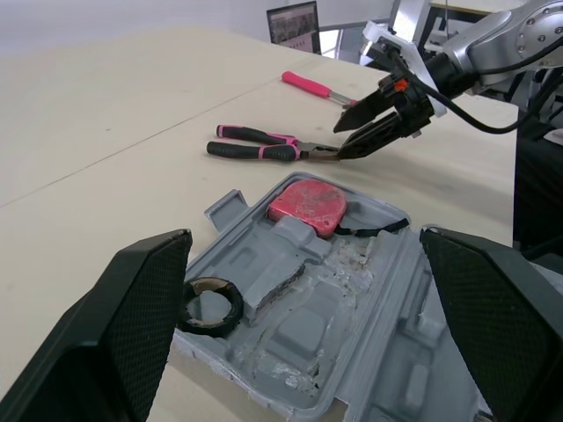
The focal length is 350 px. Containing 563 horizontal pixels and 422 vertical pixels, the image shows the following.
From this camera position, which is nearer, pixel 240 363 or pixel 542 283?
pixel 542 283

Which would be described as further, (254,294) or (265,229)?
(265,229)

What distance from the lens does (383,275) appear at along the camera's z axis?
0.824 ft

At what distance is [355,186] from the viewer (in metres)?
0.37

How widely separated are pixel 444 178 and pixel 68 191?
15.66 inches

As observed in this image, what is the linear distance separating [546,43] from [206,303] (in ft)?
1.10

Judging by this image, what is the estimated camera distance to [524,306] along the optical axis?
6.1cm

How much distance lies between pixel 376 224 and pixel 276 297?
0.405 feet

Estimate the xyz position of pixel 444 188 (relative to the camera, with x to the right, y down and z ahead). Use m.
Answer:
(0.183, -0.026, 0.379)

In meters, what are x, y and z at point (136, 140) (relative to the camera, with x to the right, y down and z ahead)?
(-0.169, -0.085, 0.410)

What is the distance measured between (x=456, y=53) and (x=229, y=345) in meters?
0.32

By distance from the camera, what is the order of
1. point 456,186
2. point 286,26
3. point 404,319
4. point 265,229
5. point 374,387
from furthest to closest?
point 286,26
point 456,186
point 265,229
point 404,319
point 374,387

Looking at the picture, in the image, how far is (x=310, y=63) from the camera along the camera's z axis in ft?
2.37

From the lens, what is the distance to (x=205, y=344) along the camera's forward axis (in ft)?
0.65

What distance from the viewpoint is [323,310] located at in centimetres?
23.2

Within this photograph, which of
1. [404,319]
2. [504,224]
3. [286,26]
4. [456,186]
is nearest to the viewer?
[404,319]

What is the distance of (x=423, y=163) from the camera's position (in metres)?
0.42

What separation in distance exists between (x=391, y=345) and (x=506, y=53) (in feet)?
0.88

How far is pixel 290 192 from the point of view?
1.029 ft

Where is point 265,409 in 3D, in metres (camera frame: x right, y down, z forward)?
(-0.007, 0.107, 0.187)

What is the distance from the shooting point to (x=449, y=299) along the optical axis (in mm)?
86

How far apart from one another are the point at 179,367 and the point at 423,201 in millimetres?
279

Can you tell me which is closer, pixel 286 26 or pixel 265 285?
pixel 265 285
